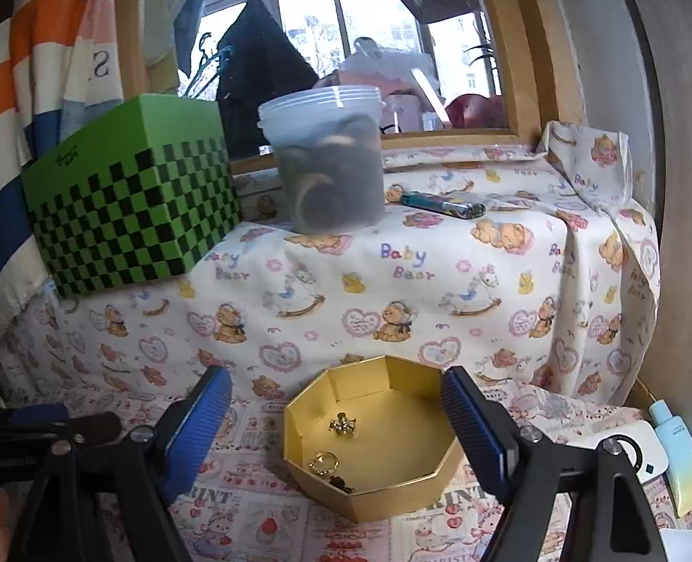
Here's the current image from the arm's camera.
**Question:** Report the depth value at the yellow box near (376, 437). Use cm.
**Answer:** 21.8 cm

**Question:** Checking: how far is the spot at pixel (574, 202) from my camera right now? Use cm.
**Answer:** 23.5 cm

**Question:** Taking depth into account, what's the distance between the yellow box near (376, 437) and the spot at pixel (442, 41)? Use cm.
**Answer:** 166.8 cm

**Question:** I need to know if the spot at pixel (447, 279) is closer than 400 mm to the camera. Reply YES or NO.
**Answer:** YES

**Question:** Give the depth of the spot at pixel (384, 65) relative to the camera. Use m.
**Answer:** 0.343 m

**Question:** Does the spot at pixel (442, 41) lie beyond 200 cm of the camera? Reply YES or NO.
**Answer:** NO

